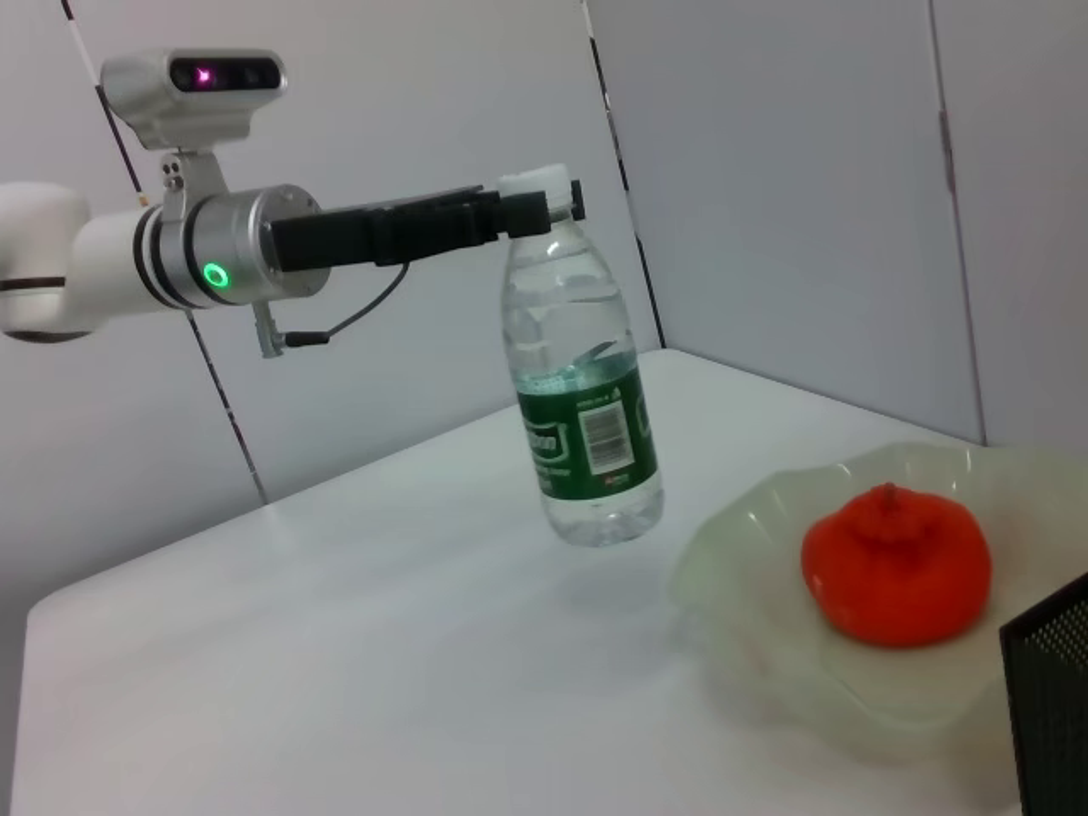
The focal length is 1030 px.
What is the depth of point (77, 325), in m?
0.54
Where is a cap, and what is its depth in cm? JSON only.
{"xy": [549, 179], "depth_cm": 44.5}
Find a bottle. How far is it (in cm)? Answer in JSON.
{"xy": [568, 339], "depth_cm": 46.6}
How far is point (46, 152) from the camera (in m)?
0.76
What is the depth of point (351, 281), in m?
0.88
